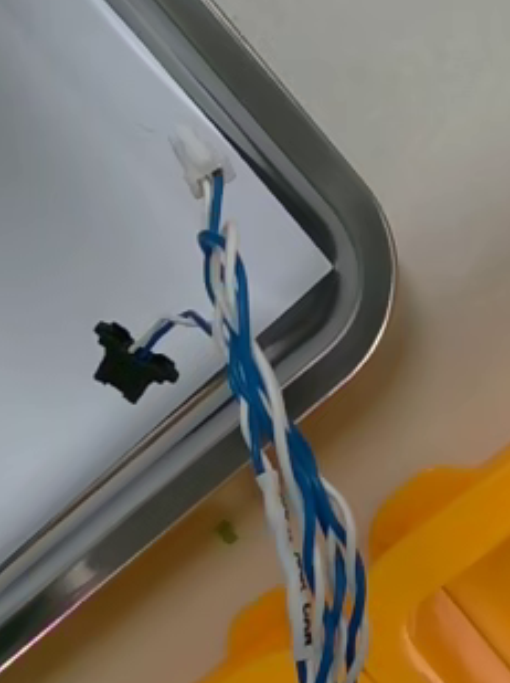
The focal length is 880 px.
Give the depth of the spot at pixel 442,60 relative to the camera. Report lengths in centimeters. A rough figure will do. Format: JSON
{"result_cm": 27}
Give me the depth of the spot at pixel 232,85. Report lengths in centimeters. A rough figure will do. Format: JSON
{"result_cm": 24}
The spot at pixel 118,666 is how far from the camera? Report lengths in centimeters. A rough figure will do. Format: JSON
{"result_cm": 30}
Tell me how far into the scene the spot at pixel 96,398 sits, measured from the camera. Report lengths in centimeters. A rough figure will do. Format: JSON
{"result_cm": 29}
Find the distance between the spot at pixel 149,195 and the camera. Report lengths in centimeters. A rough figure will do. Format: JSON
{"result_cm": 28}
